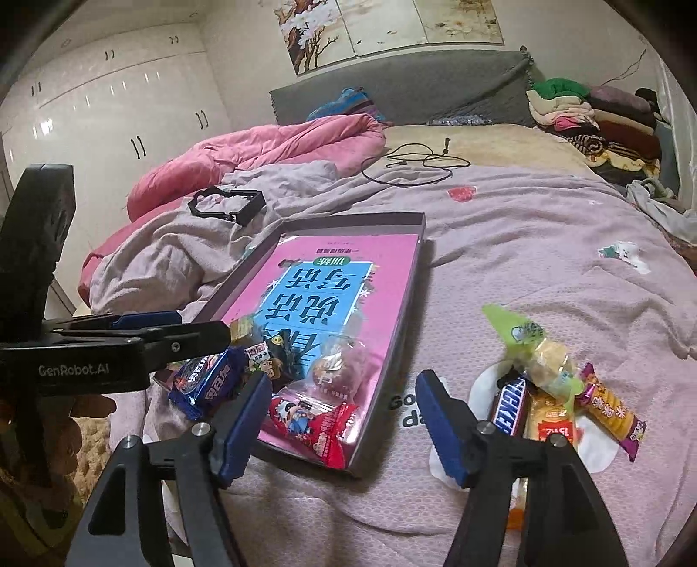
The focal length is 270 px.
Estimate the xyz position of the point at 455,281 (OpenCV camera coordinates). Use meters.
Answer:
(0.115, -0.024, 0.262)

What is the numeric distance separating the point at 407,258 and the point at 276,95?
98.71 inches

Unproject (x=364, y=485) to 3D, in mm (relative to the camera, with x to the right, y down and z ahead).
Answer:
(12, 117, 145)

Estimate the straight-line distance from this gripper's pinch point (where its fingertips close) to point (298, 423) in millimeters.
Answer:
47

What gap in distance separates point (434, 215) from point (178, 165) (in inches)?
30.64

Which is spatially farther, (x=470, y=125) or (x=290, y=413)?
(x=470, y=125)

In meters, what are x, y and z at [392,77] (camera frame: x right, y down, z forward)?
(0.345, -1.683, 1.423)

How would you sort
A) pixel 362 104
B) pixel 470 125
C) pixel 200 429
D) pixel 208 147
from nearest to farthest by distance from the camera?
pixel 200 429
pixel 208 147
pixel 470 125
pixel 362 104

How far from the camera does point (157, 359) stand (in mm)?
95

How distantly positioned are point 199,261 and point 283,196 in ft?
0.78

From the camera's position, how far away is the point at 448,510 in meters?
0.12

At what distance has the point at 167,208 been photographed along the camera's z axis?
0.49m

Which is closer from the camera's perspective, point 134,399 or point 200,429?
point 200,429

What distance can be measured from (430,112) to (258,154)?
1418 millimetres

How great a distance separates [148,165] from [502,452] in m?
2.65

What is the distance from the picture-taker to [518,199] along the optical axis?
36.1cm

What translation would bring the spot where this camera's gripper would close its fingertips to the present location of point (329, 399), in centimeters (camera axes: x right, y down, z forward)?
(-1.2, 2.7, 4.3)

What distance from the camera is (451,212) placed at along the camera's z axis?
35.8 cm

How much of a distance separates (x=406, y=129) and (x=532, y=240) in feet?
4.87

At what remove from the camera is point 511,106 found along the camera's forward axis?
3.900ft

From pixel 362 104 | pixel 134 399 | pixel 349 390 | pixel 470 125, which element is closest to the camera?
pixel 349 390

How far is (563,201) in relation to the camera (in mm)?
324

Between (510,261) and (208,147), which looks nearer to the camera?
(510,261)

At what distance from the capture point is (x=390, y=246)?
32.7 cm

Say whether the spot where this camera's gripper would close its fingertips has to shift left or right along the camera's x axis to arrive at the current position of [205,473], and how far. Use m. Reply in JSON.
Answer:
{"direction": "left", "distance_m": 0.040}

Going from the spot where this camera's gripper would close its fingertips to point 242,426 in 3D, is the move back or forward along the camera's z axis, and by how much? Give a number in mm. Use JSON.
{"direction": "back", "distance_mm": 47}

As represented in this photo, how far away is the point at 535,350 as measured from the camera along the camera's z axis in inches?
5.56
